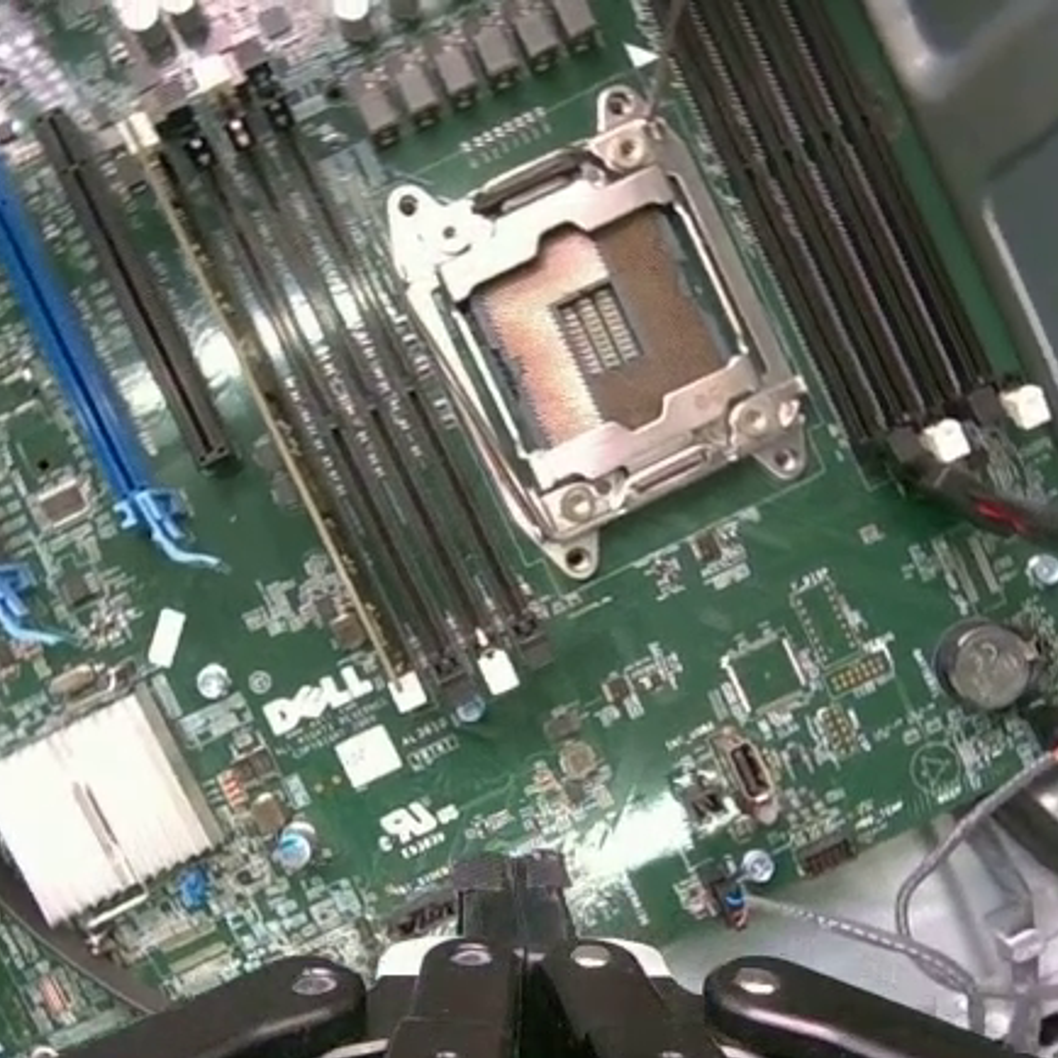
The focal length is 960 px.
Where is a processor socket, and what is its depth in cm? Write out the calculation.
Pixel: (591, 310)
Opposite edges: (521, 169), (674, 490)
Size in pixels = sqrt((674 - 521)**2 + (490 - 169)**2) = 356 px
Actual size ~ 8.4 cm
Depth = focal length * actual size / size in pixels = 960 * 8.4 / 356 = 22.7 cm
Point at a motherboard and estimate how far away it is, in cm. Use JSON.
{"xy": [303, 457], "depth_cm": 22.7}
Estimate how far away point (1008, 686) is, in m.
0.230
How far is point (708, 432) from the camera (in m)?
0.229
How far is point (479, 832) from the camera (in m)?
0.236
